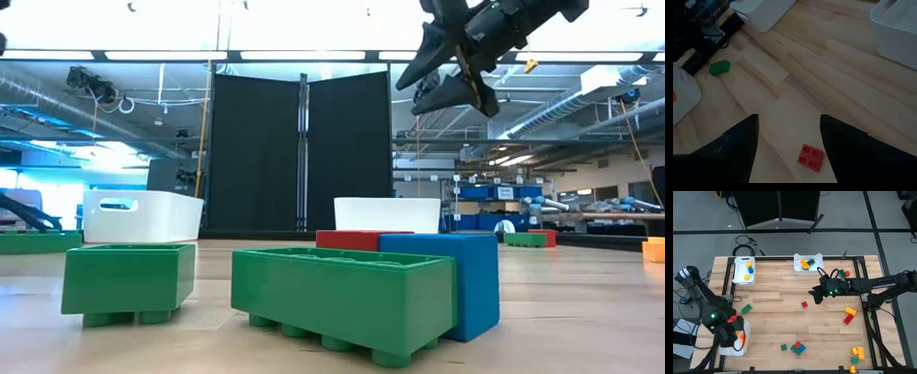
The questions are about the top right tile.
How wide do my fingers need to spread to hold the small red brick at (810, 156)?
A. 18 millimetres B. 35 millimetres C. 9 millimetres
B
